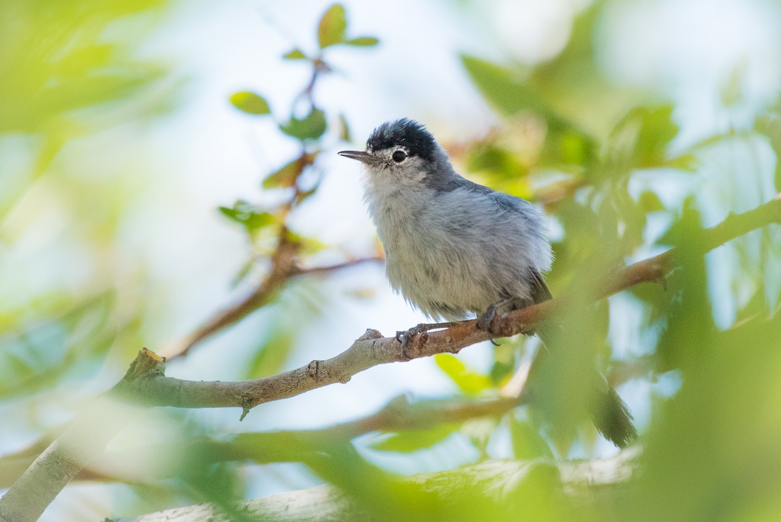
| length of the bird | 10.0 cm. |
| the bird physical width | 4.6 cm. |
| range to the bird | 25.4 cm. |
